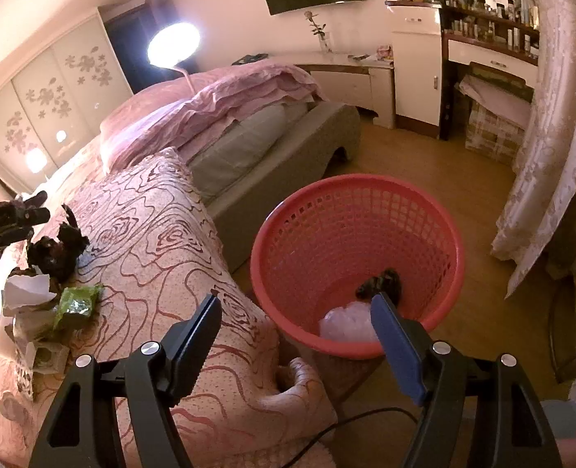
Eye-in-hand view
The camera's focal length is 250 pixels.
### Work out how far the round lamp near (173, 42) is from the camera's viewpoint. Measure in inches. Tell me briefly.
The z-distance from the camera to the round lamp near (173, 42) is 27.4 inches.

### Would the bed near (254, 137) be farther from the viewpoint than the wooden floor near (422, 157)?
No

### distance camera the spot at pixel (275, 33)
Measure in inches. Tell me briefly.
From the lens, the spot at pixel (275, 33) is about 71.2 inches away.

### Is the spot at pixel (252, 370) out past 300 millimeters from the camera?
No

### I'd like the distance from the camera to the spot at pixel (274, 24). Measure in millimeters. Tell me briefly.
The spot at pixel (274, 24) sits 1721 millimeters from the camera.

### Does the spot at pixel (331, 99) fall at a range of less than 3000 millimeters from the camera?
Yes

